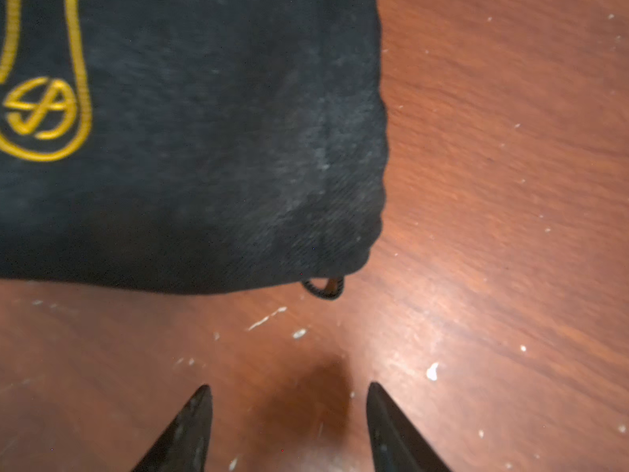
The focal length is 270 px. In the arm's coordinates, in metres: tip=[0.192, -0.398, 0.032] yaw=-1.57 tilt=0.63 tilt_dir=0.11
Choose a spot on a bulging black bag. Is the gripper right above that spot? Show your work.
Bulging black bag: at (163, 160)
Going straight down, the gripper lands at: (295, 375)
Offset right in the image ~ -0.053 m
Offset up in the image ~ 0.083 m
Image right, in the arm's axes = (cos(yaw), sin(yaw)) = (cos(-1.57), sin(-1.57)) = (0.001, -1.000)
Image up, in the arm's axes = (-sin(yaw), cos(yaw)) = (1.000, 0.001)
Move = offset right * image right + offset up * image up = -0.053 * (0.001, -1.000) + 0.083 * (1.000, 0.001) = (0.083, 0.053) m
Goal = tip + move = (0.192, -0.398) + (0.083, 0.053) = (0.275, -0.345) m
Distance to move = sqrt(0.083**2 + 0.053**2) = 0.098 m
Lined up (within 0.02 m)? 0.098 >= 0.02, so no
